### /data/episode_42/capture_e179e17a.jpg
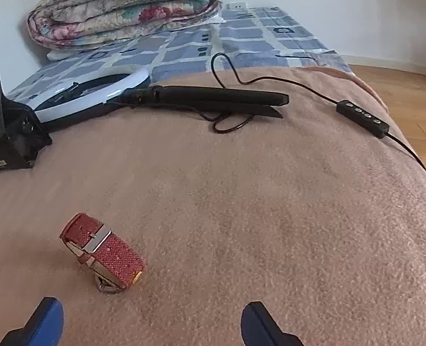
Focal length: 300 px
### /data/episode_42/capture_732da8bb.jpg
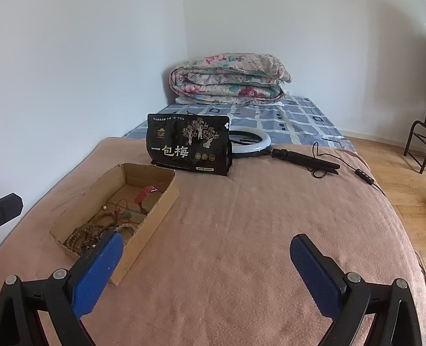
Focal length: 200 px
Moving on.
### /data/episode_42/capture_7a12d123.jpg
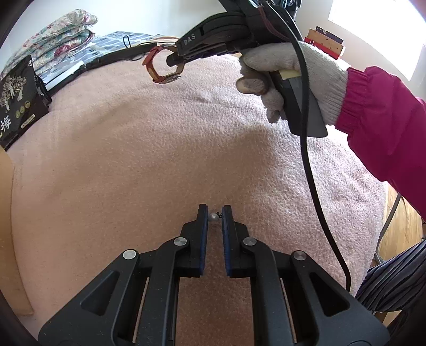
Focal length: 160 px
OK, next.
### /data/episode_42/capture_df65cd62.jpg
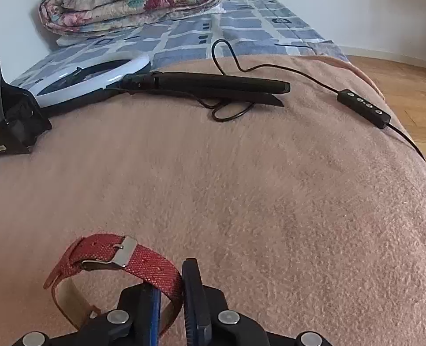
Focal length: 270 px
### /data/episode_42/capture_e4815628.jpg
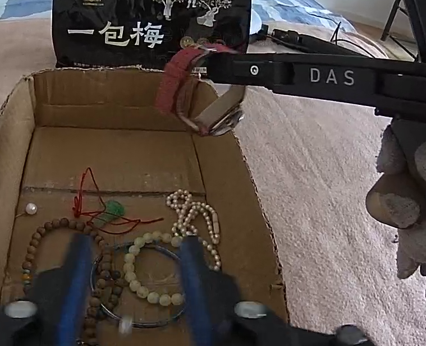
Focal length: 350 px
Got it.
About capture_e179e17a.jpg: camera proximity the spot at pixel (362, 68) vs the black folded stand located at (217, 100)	the black folded stand located at (217, 100)
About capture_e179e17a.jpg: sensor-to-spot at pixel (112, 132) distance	363mm
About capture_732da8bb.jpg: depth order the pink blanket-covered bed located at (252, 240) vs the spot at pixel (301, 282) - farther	the pink blanket-covered bed located at (252, 240)
